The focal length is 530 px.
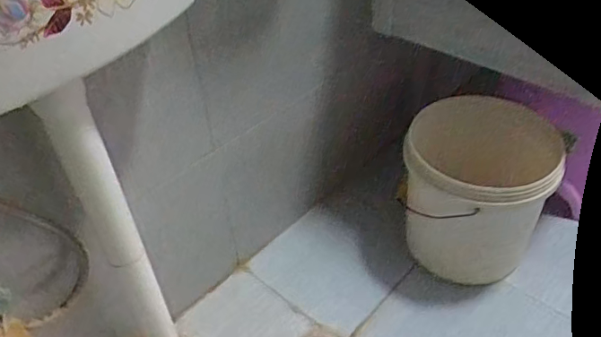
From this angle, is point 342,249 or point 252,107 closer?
point 252,107

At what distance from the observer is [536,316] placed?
3.082 ft

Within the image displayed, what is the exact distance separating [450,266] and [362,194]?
10.03 inches

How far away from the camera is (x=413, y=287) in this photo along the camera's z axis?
3.312 ft

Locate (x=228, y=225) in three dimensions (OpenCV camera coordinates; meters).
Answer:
(-0.144, 0.114, 1.051)

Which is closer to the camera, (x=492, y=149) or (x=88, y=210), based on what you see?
(x=88, y=210)

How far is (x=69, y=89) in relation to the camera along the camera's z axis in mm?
537

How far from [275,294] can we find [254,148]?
28.7 cm

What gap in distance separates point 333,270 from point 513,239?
34.3cm

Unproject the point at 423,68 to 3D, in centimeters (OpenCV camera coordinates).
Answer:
(23.2, -18.8, 98.7)

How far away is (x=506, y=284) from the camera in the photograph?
38.95 inches

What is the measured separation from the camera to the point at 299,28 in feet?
2.814

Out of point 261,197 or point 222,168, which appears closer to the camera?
point 222,168

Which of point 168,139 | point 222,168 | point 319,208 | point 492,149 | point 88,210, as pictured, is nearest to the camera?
point 88,210

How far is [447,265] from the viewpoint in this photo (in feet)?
3.267

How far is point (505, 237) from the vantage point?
92.2cm

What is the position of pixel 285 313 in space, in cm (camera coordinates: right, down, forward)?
(-2.7, 26.8, 97.3)

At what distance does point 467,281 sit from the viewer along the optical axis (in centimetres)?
100.9

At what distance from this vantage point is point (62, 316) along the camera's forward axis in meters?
0.753

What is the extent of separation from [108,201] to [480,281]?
69.9cm

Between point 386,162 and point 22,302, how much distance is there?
0.722m

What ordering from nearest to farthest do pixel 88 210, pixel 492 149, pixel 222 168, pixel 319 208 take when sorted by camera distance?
pixel 88 210
pixel 222 168
pixel 492 149
pixel 319 208

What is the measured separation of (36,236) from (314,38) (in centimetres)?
54.6
